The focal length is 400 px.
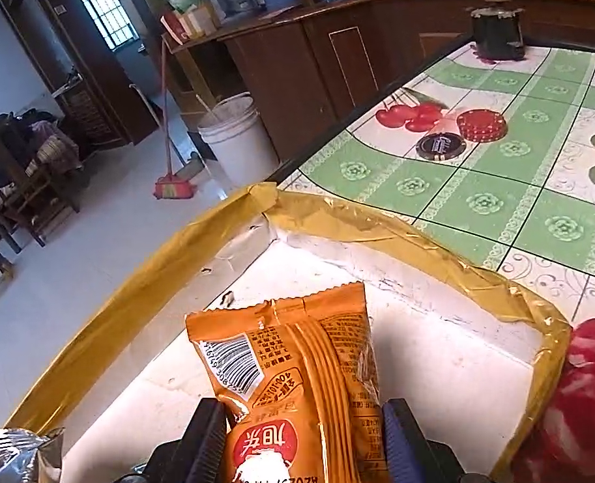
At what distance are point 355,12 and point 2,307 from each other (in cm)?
274.3

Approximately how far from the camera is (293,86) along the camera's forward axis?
142.2 cm

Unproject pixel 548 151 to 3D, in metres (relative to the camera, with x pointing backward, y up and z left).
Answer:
(-0.238, 0.070, -0.174)

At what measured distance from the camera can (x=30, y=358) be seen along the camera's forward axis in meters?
1.64

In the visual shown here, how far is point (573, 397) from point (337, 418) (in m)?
0.10

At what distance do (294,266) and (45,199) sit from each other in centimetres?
332.0

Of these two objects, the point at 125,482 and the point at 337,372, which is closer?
the point at 125,482

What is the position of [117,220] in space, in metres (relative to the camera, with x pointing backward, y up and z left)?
(-2.333, 0.161, 1.116)

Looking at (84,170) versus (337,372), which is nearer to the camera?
(337,372)

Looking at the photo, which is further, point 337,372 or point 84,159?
point 84,159

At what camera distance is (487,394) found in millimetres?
138

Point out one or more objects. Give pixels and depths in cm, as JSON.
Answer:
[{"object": "black holder", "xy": [497, 29], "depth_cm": 35.8}, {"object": "orange snack packet", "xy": [297, 403], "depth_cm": 9.7}]

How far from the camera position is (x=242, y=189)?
0.749ft

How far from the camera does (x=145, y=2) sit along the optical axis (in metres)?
1.67

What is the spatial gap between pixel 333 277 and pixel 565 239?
130 millimetres

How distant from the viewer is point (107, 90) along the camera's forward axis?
3.17 m

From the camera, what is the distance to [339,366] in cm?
10.7

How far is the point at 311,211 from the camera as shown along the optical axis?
0.21m
